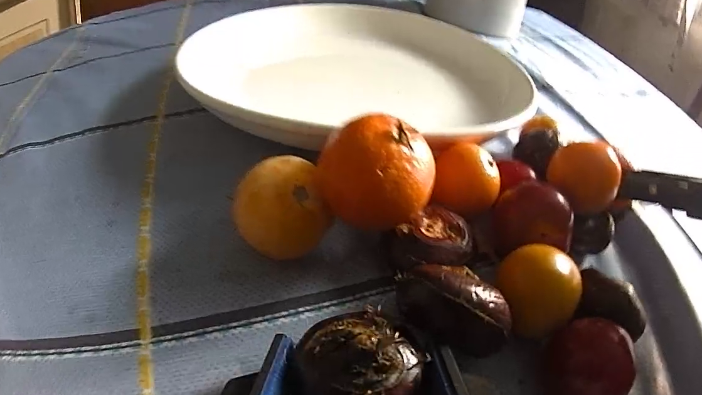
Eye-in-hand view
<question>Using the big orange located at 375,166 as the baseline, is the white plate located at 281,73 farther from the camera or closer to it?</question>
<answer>farther</answer>
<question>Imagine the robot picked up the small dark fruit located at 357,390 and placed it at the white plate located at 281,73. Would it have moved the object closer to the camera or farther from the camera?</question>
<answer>farther</answer>
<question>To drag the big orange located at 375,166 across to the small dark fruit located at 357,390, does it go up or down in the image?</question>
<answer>down</answer>
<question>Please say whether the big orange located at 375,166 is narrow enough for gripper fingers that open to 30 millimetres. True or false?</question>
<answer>False</answer>
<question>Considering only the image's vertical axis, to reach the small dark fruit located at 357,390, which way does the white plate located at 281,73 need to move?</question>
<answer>down</answer>
